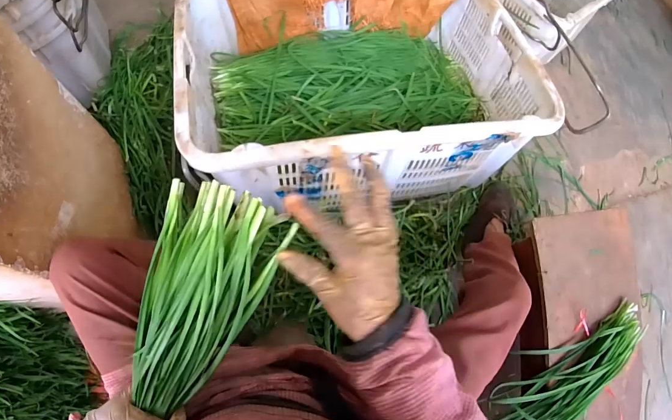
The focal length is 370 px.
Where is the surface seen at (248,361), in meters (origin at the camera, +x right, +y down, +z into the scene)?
(-0.099, 0.181, 0.410)

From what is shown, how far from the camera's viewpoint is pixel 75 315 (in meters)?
0.366

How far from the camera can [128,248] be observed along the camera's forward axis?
0.459 metres

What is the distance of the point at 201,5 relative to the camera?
67.6 cm

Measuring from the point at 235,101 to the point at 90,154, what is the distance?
13.21 inches

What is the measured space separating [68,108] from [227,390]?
571 mm

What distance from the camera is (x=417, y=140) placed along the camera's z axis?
0.559 metres

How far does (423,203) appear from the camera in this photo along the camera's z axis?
35.04 inches

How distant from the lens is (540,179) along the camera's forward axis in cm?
96.4

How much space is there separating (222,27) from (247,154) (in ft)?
1.452

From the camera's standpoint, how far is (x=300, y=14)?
0.778m

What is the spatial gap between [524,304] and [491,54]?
56.0 cm

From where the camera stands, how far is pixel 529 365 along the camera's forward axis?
68.2 cm

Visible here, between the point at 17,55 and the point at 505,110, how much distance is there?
0.943 metres

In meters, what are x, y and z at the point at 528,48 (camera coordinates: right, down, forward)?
(0.403, -0.319, 0.624)

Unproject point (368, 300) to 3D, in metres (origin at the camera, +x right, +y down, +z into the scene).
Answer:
(0.027, 0.070, 0.287)

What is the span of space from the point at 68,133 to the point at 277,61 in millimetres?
477

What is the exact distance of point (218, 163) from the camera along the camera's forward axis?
1.633 feet
